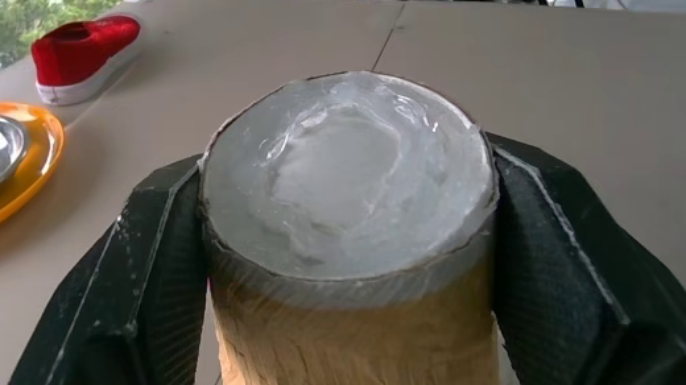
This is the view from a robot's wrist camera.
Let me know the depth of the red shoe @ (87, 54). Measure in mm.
Roughly 544 millimeters from the viewpoint.
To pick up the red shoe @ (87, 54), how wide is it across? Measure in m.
My estimate is 0.088 meters.
